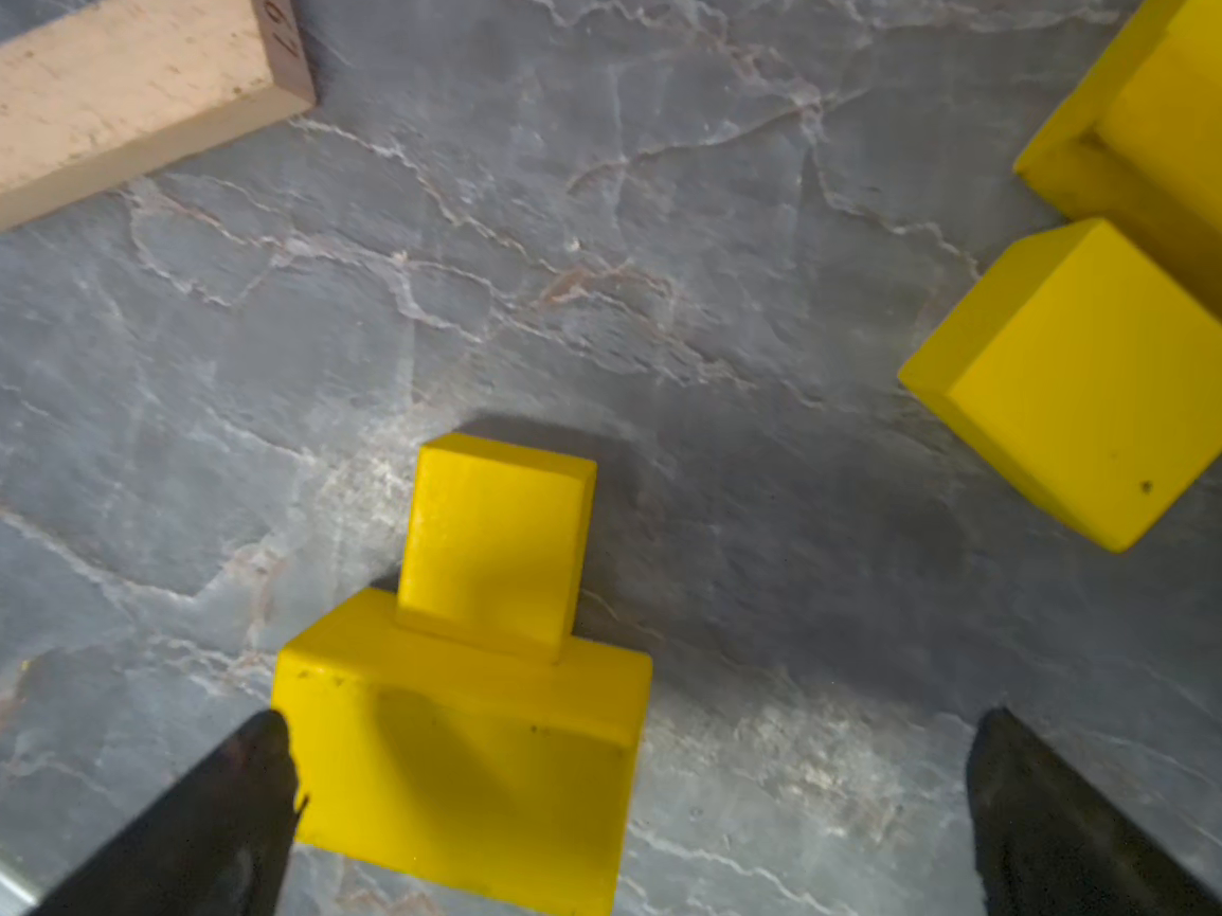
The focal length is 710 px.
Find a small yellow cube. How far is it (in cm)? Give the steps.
Position in the image: (496, 544)
Edges: (407, 532), (582, 563)
Span in the image = √((582 − 407)² + (563 − 532)²) = 178 px
Real span ≈ 3.1 cm
Depth = focal length × real span ÷ span in the image = 710 × 3.1 ÷ 178 = 12.4 cm
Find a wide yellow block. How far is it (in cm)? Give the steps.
Position in the image: (462, 770)
Edges: (278, 708), (630, 792)
Span in the image = √((630 − 278)² + (792 − 708)²) = 362 px
Real span ≈ 5.6 cm
Depth = focal length × real span ÷ span in the image = 710 × 5.6 ÷ 362 = 11.0 cm
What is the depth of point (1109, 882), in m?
0.073
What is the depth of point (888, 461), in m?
0.125
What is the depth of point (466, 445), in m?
0.126
